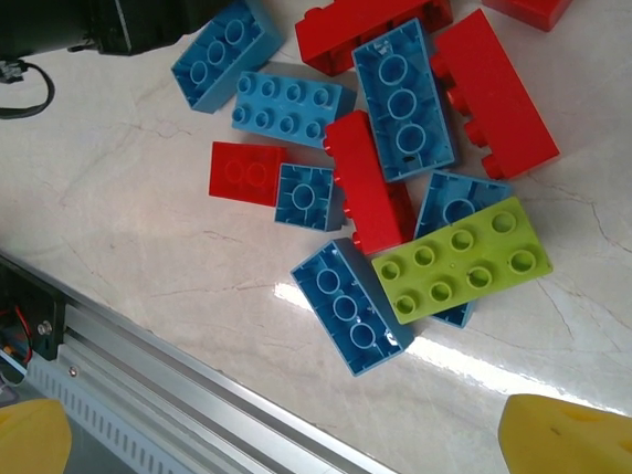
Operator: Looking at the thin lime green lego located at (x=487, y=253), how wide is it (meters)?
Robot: 0.03 metres
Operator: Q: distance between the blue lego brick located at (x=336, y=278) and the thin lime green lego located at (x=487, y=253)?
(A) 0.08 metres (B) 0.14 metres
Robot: A
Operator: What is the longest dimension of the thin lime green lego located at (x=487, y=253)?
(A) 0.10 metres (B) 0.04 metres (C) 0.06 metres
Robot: C
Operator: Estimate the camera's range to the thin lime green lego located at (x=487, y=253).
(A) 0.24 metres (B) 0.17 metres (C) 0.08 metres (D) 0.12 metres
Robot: B
